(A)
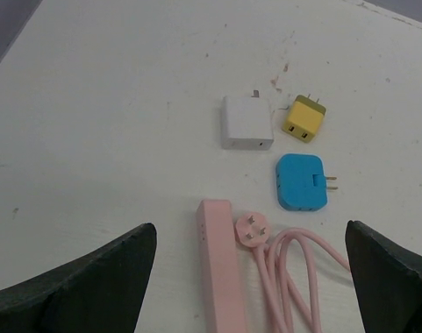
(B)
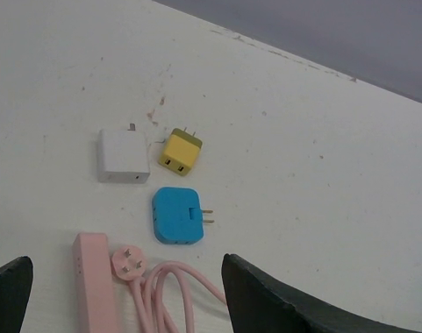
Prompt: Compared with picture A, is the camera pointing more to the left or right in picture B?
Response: right

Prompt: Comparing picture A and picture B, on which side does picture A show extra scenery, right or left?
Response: left

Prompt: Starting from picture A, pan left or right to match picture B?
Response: right

